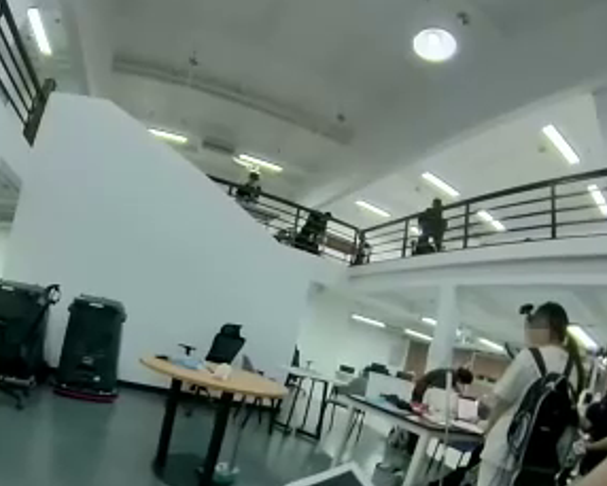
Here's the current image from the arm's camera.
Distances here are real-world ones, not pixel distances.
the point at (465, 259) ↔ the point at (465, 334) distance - 119 cm.
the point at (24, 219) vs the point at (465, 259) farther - The point at (465, 259).
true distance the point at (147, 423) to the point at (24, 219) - 272 cm.
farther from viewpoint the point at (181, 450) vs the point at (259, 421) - The point at (259, 421).
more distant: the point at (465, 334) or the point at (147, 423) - The point at (465, 334).
